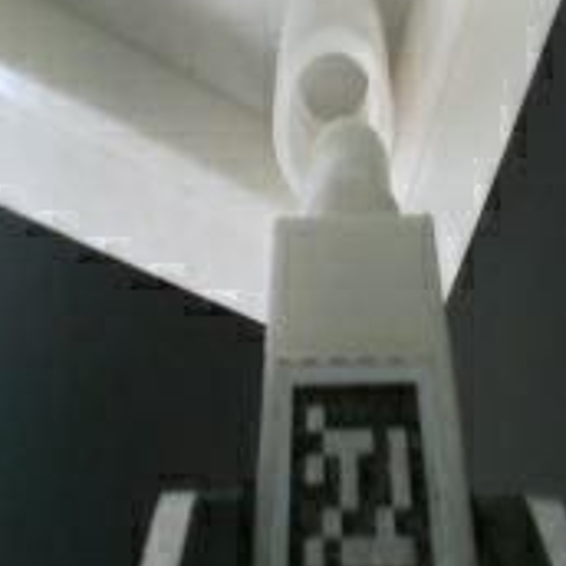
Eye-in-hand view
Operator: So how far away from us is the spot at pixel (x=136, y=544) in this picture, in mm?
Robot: 254 millimeters.
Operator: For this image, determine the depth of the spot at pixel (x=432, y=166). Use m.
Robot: 0.142 meters.
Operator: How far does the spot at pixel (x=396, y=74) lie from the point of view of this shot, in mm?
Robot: 156 millimeters.
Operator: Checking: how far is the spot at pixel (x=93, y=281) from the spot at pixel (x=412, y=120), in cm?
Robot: 12.3 centimeters.
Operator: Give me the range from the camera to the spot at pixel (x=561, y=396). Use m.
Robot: 0.209 meters.
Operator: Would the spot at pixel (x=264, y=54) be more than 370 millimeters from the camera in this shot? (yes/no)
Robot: No.
